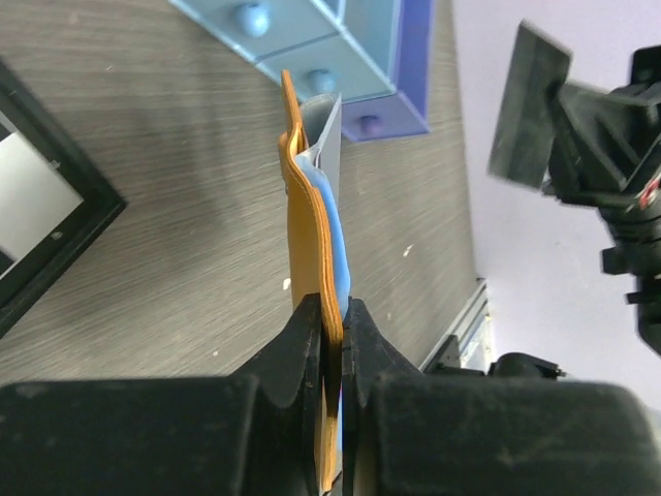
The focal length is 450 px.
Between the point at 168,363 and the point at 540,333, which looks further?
the point at 540,333

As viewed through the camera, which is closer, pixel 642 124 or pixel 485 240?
pixel 642 124

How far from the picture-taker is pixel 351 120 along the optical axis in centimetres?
38.8

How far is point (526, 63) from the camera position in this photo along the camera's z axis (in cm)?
25.4

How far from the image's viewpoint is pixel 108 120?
0.739ft

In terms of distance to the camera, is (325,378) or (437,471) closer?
(437,471)

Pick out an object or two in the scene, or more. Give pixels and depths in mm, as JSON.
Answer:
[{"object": "blue card", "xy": [338, 264], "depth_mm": 135}]

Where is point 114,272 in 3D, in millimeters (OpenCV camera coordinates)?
(-110, 12, 227)

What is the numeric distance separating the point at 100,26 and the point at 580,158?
286mm

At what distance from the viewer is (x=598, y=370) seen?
0.766m

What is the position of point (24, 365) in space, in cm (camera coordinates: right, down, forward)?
(-13.2, 5.1, 19.3)

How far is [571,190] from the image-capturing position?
1.006ft

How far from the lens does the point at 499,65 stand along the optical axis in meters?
0.702

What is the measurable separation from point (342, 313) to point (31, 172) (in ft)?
0.467

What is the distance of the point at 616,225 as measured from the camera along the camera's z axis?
334 mm

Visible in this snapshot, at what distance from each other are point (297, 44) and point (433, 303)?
41.9cm

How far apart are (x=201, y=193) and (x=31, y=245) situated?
0.364 ft

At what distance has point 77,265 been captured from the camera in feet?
0.697
